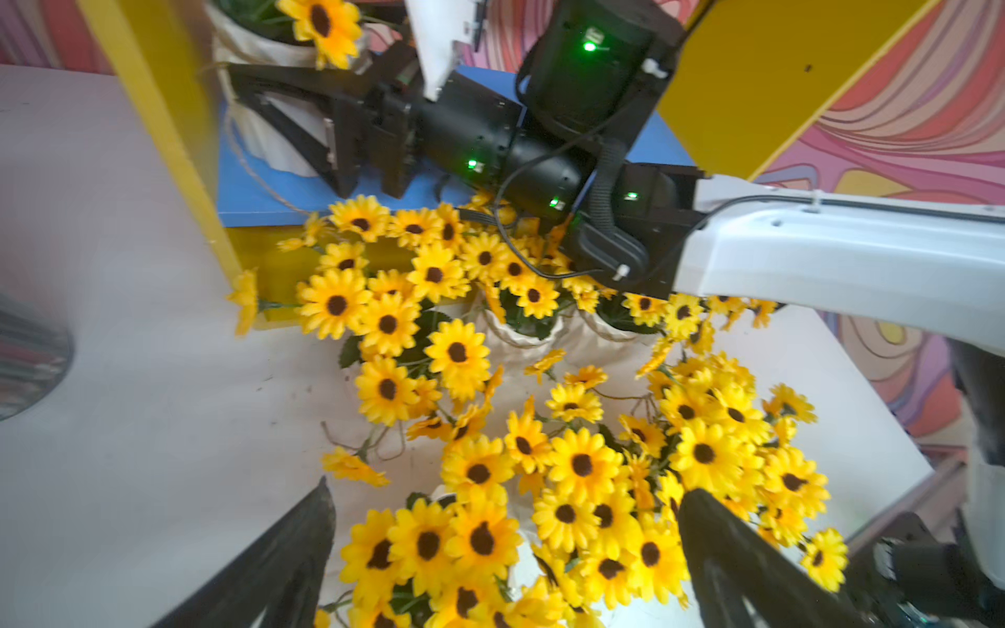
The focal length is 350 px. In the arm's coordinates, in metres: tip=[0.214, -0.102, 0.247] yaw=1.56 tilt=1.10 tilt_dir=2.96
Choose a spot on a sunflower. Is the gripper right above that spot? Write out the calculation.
Sunflower: at (336, 295)
Where the gripper would land: (448, 530)
Offset right in the image ≈ -0.072 m
Offset up in the image ≈ 0.105 m
Image right, in the arm's axes = (cos(yaw), sin(yaw)) = (cos(1.56), sin(1.56)) = (0.011, 1.000)
Image up, in the arm's axes = (-sin(yaw), cos(yaw)) = (-1.000, 0.011)
Move = offset right × image right + offset up × image up = -0.072 × (0.011, 1.000) + 0.105 × (-1.000, 0.011) = (-0.106, -0.071) m
New position = tip + move = (0.214, -0.102) + (-0.106, -0.071) = (0.108, -0.173) m
Distance to move = √((-0.106)² + (-0.071)²) = 0.128 m
Lined up (within 0.02 m)? 0.128 ≥ 0.02, so no
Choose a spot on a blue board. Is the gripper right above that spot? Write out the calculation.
Blue board: at (246, 205)
Where the gripper would land: (448, 530)
Offset right in the image ≈ -0.142 m
Offset up in the image ≈ 0.165 m
Image right, in the arm's axes = (cos(yaw), sin(yaw)) = (cos(1.56), sin(1.56)) = (0.011, 1.000)
Image up, in the arm's axes = (-sin(yaw), cos(yaw)) = (-1.000, 0.011)
Move = offset right × image right + offset up × image up = -0.142 × (0.011, 1.000) + 0.165 × (-1.000, 0.011) = (-0.167, -0.140) m
New position = tip + move = (0.214, -0.102) + (-0.167, -0.140) = (0.047, -0.242) m
Distance to move = √((-0.167)² + (-0.140)²) = 0.218 m
Lined up (within 0.02 m)? 0.218 ≥ 0.02, so no
